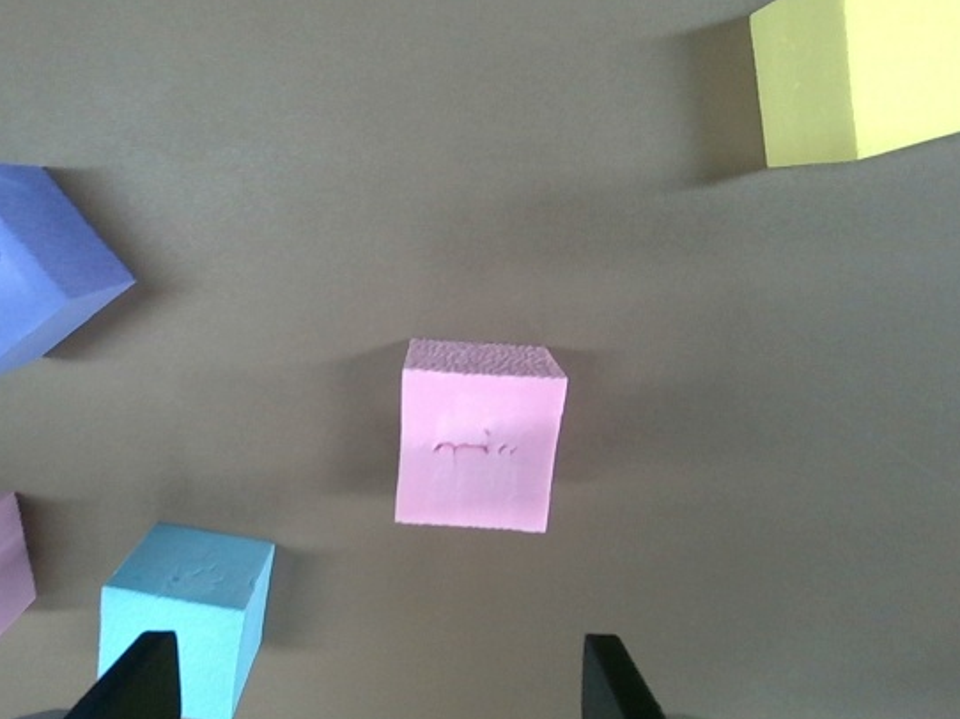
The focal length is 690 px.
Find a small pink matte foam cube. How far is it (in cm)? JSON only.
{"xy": [482, 404], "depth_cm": 25.6}
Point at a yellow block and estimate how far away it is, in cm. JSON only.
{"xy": [868, 64], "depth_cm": 21.9}
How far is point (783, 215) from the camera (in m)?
0.293
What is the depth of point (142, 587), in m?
0.286
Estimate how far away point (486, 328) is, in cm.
30.9
